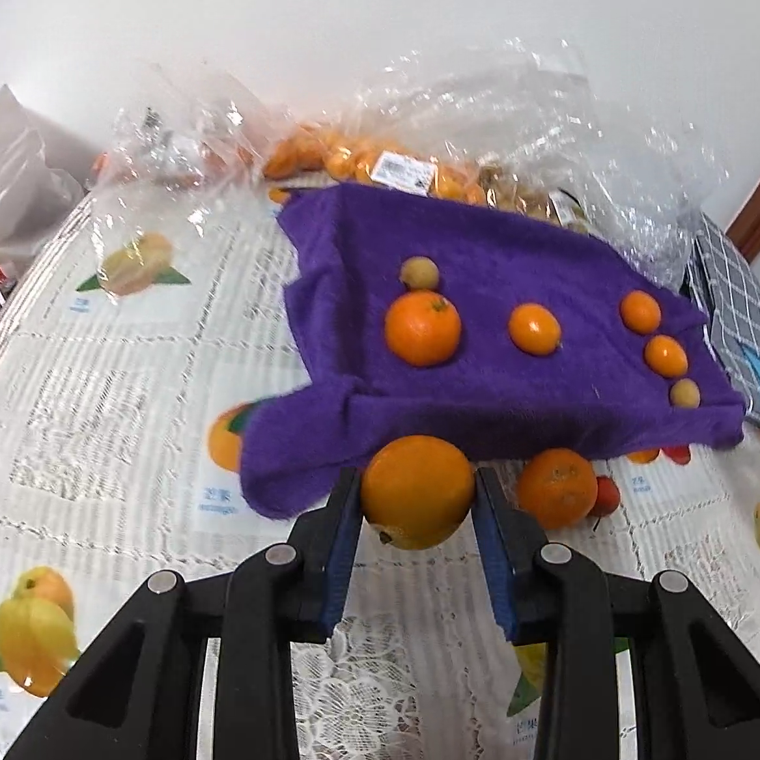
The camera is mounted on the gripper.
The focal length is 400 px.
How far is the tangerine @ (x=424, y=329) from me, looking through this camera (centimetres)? Roughly 20.8 cm from the viewpoint.
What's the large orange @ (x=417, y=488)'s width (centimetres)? Probably around 3.1 cm.
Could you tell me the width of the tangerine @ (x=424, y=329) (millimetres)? Around 42 mm across.
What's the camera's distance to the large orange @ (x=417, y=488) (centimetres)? 10.4 cm.
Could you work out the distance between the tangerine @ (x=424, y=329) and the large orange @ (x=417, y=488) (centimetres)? Straight line: 11.8 cm.
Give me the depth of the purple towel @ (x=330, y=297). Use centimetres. Approximately 20.0 cm.
